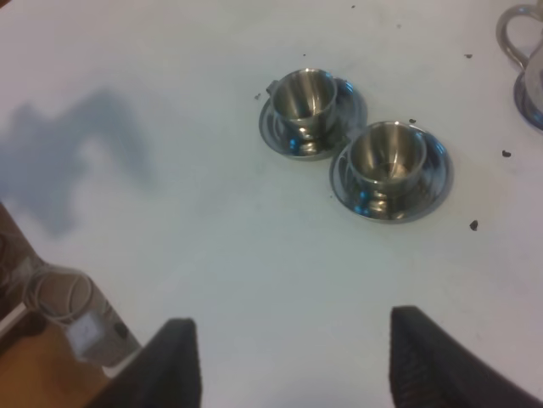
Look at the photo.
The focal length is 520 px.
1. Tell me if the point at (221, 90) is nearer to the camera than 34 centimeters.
no
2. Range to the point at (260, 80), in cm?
52.3 centimeters
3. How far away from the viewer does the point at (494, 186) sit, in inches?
16.4 inches
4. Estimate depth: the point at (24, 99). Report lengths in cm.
57.5 centimeters
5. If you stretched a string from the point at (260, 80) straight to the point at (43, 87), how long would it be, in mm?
248 millimeters
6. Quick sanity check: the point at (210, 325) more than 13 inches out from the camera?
yes
